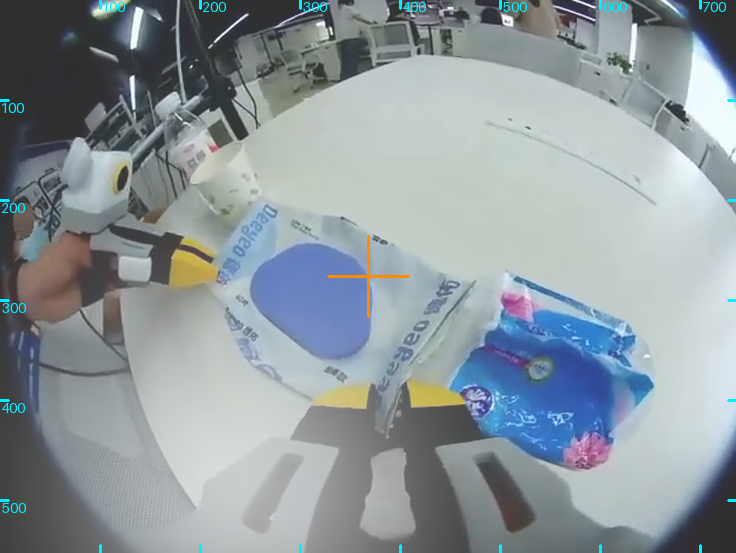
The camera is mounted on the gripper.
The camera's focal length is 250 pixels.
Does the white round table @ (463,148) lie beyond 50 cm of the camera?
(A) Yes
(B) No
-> (B) No
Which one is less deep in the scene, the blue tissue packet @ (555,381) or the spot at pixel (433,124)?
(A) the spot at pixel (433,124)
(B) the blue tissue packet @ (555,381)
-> (B) the blue tissue packet @ (555,381)
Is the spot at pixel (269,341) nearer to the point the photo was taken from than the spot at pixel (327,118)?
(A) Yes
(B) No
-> (A) Yes
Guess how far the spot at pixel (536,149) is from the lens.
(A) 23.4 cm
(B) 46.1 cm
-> (A) 23.4 cm
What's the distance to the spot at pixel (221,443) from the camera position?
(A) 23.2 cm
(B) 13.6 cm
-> (B) 13.6 cm
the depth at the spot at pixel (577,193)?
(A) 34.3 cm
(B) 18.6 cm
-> (B) 18.6 cm
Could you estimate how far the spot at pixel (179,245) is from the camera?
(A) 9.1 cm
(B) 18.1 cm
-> (B) 18.1 cm
